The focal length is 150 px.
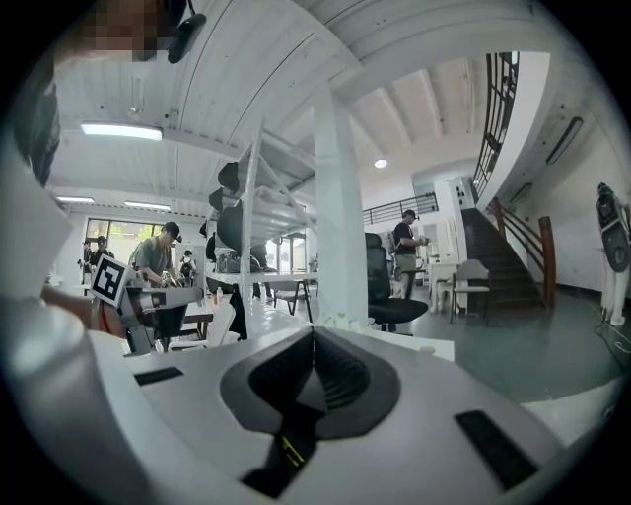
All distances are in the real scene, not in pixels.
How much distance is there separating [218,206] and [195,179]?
228.6 cm

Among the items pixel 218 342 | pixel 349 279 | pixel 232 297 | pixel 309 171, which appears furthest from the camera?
pixel 309 171

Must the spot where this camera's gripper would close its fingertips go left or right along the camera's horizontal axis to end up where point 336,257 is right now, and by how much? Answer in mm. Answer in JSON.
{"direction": "right", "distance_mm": 110}

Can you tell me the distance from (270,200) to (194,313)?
1.245 meters

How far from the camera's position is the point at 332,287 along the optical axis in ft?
2.716

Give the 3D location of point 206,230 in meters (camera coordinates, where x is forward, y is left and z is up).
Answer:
(1.880, 1.657, 0.335)

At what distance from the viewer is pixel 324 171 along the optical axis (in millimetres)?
911

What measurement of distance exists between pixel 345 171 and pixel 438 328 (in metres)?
2.145

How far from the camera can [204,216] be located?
3.776 meters

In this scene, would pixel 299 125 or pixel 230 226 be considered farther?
pixel 299 125

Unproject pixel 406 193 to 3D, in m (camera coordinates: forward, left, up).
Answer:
(4.714, -3.215, 2.150)

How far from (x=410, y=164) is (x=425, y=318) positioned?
5.122 meters

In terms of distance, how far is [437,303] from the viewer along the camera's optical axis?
6.719 ft

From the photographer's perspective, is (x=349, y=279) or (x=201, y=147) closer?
(x=349, y=279)

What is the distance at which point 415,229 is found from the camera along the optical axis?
4.740 meters

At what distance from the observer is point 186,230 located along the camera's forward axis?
338.7cm

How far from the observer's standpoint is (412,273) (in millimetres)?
1236

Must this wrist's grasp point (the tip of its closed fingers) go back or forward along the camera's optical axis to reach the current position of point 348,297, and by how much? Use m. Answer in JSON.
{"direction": "forward", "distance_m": 0.663}

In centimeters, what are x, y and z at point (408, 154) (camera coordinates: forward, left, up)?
(429.5, -327.7, 357.7)

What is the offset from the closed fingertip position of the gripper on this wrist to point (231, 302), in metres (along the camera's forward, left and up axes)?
(0.507, 0.399, -0.178)

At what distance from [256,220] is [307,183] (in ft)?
1.846

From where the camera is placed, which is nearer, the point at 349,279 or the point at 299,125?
the point at 349,279

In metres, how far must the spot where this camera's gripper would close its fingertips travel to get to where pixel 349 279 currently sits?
0.709

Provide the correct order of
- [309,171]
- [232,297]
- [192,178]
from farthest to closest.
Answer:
[192,178] → [309,171] → [232,297]

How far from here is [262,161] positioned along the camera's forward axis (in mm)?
707

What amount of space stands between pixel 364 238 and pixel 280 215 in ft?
1.957

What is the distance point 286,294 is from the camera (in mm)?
1742
